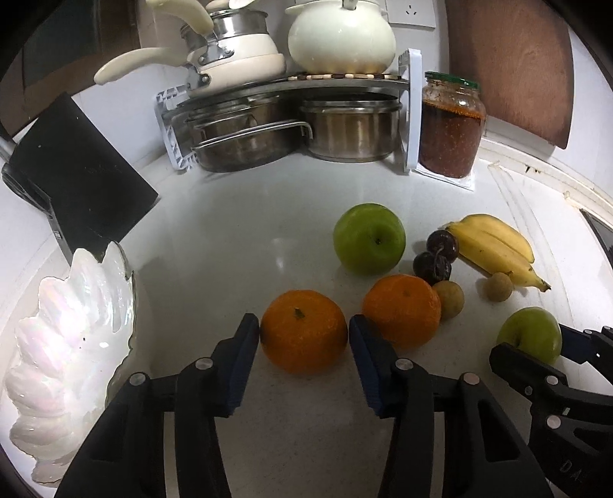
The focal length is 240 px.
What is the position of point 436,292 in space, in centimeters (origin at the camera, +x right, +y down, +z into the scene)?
(8.2, 2.0, 12.8)

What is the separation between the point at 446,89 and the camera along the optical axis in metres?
0.189

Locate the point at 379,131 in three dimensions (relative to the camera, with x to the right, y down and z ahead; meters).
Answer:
(0.106, -0.180, 0.283)

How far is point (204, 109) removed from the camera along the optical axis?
275mm

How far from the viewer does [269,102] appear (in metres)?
0.279

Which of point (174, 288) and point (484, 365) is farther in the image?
point (174, 288)

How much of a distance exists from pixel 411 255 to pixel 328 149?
8.26 inches

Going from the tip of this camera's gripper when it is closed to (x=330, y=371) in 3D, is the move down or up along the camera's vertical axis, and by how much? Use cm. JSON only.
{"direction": "down", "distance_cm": 2.9}

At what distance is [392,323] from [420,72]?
25.0 cm

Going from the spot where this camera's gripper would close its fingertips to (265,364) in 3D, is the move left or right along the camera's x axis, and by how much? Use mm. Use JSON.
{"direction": "left", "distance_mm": 23}

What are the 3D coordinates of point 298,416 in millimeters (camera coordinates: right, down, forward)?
(-3, 85, 107)

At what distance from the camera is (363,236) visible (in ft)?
0.465

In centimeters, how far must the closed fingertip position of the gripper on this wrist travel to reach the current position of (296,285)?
4.5

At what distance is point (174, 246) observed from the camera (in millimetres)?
226

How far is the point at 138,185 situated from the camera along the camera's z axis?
0.865 feet

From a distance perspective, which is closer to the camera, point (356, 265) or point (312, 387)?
point (312, 387)

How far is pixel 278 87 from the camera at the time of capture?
23.2 cm

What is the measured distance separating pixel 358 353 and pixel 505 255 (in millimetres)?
145

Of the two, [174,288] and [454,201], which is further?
[454,201]

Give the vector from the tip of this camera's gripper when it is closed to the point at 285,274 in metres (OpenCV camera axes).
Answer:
(-0.014, -0.024, 0.051)

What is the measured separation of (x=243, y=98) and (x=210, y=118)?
6.0cm

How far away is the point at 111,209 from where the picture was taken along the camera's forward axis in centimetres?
22.9

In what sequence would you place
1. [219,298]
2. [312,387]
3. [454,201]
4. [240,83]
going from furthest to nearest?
[240,83], [454,201], [219,298], [312,387]

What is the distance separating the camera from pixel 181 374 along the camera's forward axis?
0.216ft

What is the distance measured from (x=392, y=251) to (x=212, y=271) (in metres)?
0.145

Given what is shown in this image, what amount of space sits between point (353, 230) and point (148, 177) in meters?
0.408

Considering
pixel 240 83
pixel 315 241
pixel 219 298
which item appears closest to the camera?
pixel 219 298
